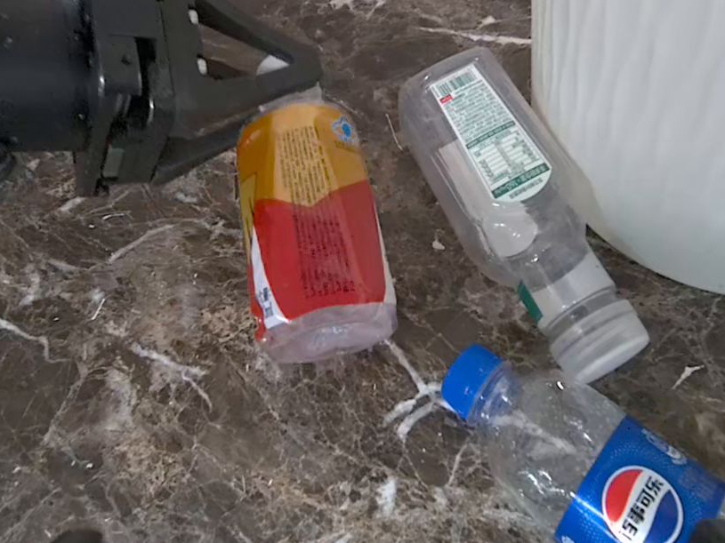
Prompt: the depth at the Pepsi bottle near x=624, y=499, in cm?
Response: 21.8 cm

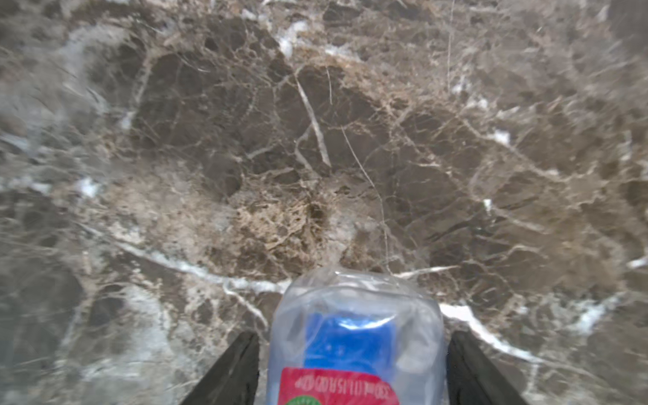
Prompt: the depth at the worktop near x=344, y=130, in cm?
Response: 13.9 cm

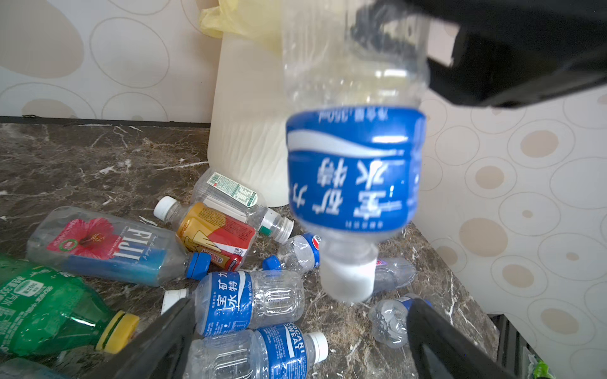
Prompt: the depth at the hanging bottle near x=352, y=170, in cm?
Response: 8.1 cm

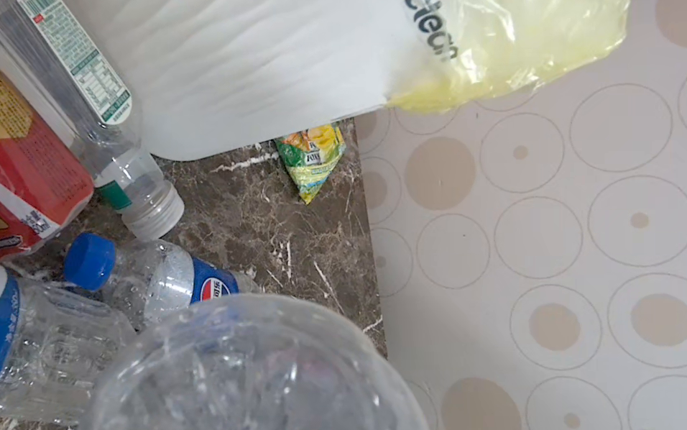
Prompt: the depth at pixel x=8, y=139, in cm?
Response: 20.5 cm

